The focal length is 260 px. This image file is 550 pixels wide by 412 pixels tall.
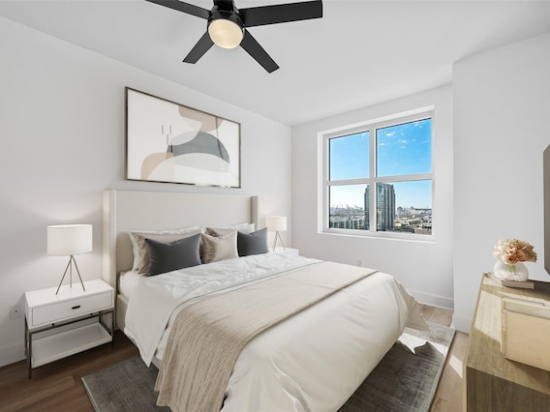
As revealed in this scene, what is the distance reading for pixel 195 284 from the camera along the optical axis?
2.02 meters

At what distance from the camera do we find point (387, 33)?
2282mm

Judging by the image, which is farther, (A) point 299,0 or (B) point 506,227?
(B) point 506,227

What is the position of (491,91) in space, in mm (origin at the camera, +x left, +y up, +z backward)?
(-2109, 1117, -2532)

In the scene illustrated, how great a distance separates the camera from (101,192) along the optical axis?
8.85 feet

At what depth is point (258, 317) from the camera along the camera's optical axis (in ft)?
4.85

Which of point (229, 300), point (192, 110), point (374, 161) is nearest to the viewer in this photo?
point (229, 300)

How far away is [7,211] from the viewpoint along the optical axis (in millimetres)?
2201

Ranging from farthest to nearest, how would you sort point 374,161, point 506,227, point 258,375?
point 374,161, point 506,227, point 258,375

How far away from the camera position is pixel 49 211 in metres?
2.40

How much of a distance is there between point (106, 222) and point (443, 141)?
3.91 meters

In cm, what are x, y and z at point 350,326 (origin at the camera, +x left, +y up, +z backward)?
(-46, -74, -161)

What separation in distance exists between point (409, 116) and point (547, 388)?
364 centimetres

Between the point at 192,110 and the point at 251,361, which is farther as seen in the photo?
the point at 192,110

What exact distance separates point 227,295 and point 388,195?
309 centimetres

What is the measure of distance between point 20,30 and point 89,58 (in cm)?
48

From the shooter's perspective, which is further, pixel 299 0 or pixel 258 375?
pixel 299 0

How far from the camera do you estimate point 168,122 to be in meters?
3.15

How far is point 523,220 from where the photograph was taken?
2.37 m

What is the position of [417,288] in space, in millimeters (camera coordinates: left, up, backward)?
(-1908, -1103, -3487)

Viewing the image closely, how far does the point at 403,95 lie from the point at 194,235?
3236 mm

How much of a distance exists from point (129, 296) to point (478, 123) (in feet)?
12.2

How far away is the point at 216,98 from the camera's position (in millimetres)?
3665
